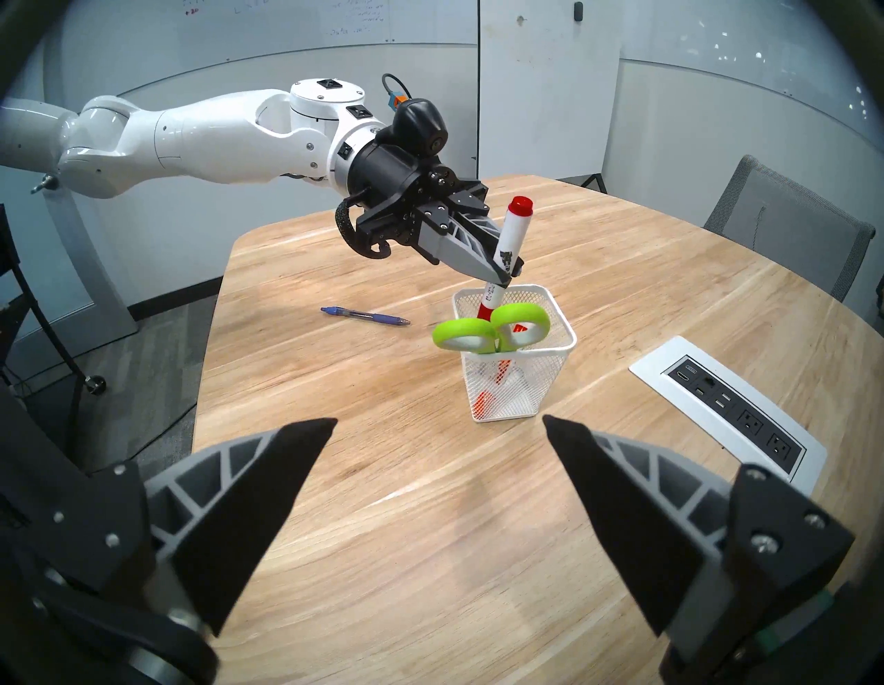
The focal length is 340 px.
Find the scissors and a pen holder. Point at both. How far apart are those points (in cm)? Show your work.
Scissors: pixel (490, 329), depth ≈ 21.7 cm
Pen holder: pixel (536, 382), depth ≈ 29.6 cm
Offset in the image plane ≈ 7.0 cm
Depth offset = 29.6 − 21.7 = 7.9 cm
Straight-line distance = √(offset in the image plane² + depth offset²) = √(7.0² + 7.9²) = 10.6 cm
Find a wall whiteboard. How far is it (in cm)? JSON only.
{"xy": [353, 25], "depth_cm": 149.0}
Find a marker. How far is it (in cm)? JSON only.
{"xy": [512, 239], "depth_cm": 23.9}
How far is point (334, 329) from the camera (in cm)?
46.9
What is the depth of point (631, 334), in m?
0.440
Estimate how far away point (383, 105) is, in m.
1.815
